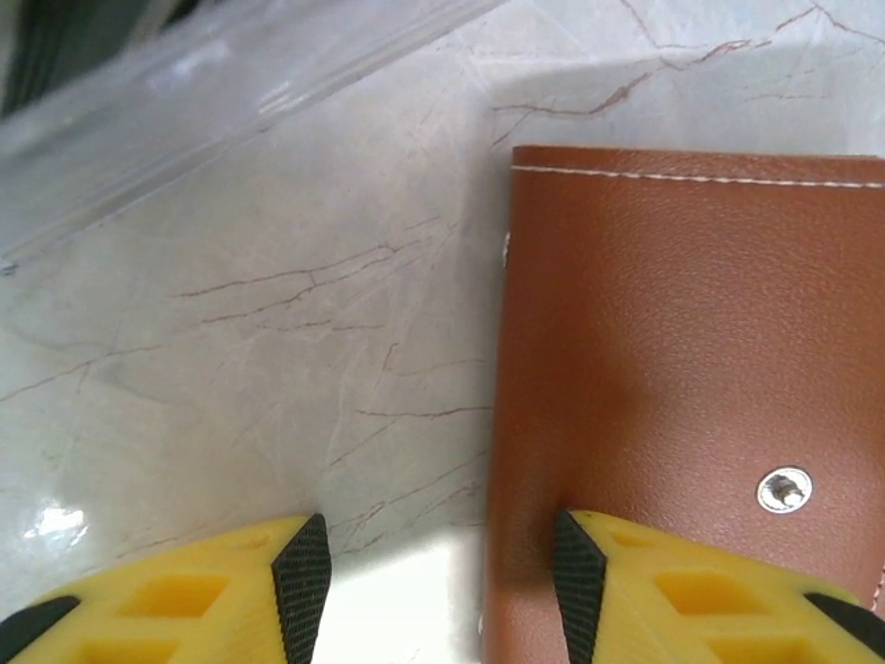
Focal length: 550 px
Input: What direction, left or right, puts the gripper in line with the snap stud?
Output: Right
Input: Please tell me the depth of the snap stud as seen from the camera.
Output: 9.1 cm
